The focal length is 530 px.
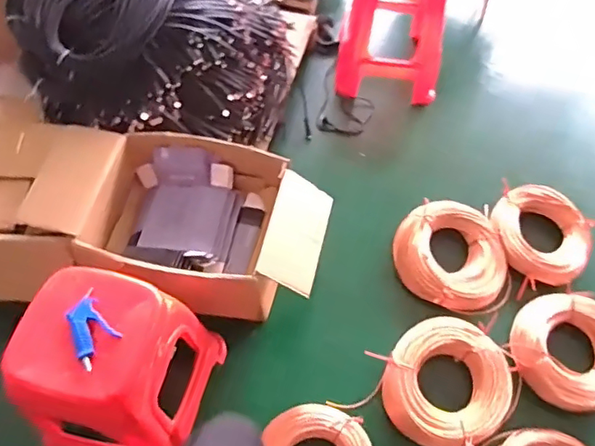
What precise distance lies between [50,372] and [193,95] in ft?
2.943

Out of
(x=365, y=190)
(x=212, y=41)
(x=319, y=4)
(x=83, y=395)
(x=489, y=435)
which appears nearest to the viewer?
(x=83, y=395)

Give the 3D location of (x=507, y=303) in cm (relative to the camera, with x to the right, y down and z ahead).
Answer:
(68.7, 26.3, 170.5)

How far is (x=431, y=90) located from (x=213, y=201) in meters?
1.017

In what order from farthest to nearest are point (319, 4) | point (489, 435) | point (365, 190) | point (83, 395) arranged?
point (319, 4), point (365, 190), point (489, 435), point (83, 395)

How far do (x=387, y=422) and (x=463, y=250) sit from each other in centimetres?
61.6

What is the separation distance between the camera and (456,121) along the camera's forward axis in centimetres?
207.4

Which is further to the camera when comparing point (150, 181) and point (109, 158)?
point (150, 181)

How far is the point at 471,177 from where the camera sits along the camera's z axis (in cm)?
195.2

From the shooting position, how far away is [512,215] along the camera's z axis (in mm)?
1800

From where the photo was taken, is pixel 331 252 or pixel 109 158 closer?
pixel 109 158

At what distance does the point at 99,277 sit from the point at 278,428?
25.11 inches

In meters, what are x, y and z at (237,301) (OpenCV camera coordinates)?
(-0.152, 0.202, 1.372)

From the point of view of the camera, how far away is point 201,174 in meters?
1.614

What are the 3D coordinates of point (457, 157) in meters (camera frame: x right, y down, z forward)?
(0.605, -0.246, 1.981)

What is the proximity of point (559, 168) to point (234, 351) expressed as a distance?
4.556ft

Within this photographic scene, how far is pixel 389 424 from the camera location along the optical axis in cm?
150.5

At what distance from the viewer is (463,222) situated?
1746mm

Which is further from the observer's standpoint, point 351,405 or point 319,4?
point 319,4

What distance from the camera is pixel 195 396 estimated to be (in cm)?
135.2

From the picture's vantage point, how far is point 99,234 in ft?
4.838

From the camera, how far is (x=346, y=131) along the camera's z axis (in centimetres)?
203.5

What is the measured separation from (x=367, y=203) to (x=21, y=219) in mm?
1049
